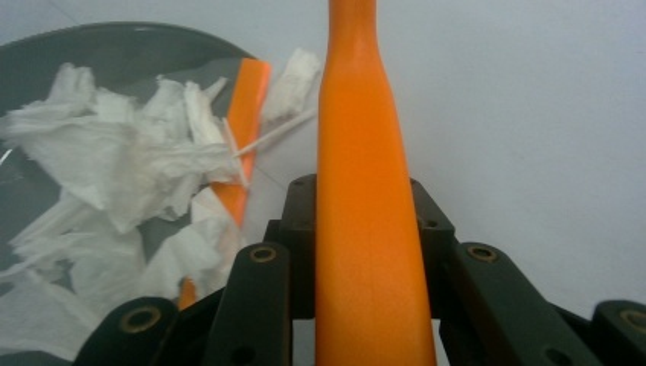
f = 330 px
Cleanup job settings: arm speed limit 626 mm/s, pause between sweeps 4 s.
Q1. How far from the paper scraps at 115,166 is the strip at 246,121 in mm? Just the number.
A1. 68

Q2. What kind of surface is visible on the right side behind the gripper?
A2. It is a plain, pale white or light grey surface.

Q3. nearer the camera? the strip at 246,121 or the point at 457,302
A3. point at 457,302

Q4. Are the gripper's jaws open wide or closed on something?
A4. The jaws appear to be closed around an orange object, holding it between them.

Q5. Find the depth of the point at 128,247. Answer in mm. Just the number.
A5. 140

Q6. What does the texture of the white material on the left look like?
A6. It looks thin, crumpled and torn, like tissue paper.

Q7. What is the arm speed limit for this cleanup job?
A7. The arm speed limit is 626 mm/s.

